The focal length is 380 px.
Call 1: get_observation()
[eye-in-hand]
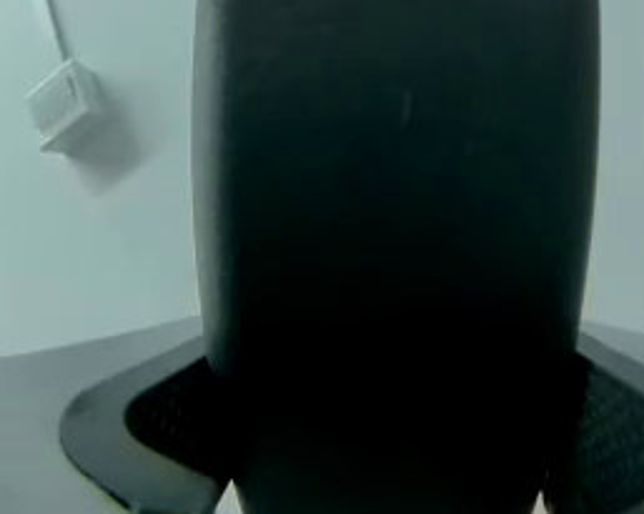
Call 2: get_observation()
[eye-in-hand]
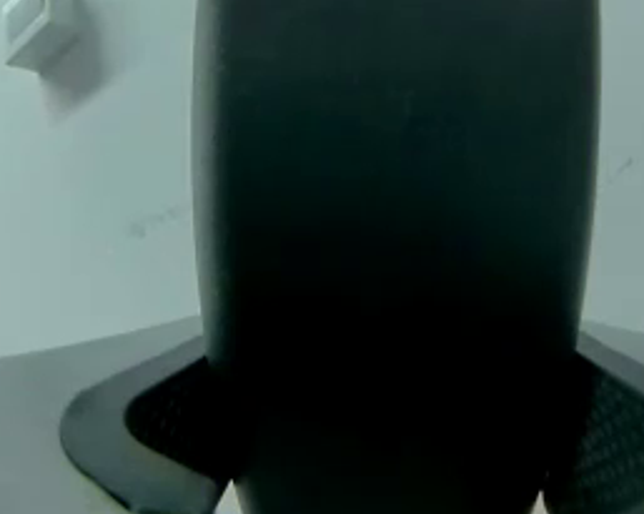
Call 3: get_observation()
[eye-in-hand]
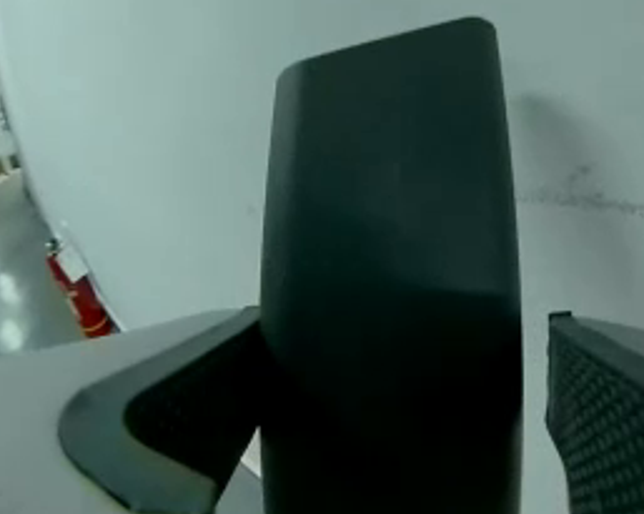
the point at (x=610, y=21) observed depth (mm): 71
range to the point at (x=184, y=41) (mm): 230
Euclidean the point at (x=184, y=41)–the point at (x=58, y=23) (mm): 417
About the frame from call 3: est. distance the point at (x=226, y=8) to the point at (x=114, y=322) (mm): 1499
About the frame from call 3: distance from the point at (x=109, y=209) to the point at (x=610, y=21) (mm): 689
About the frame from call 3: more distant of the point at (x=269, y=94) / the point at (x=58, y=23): point at (x=58, y=23)
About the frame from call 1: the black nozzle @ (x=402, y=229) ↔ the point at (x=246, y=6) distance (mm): 51
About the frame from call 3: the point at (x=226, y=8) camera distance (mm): 182
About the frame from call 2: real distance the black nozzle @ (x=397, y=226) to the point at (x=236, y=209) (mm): 31
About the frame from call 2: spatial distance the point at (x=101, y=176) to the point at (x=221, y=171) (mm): 344
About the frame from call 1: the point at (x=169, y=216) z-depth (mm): 443
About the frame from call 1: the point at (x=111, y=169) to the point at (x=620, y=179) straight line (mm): 609
